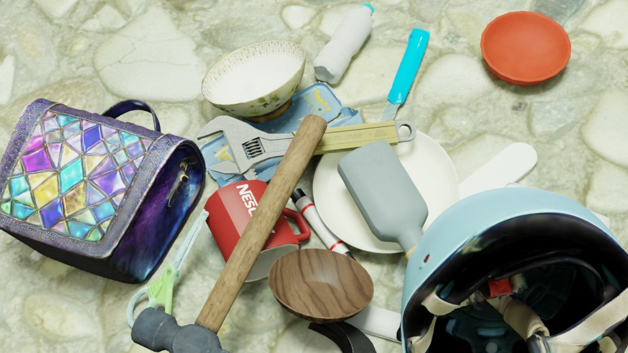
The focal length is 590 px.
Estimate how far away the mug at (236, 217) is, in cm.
72.2
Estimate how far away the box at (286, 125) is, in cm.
79.1
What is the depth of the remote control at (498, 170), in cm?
76.2
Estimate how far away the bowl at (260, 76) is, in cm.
79.5
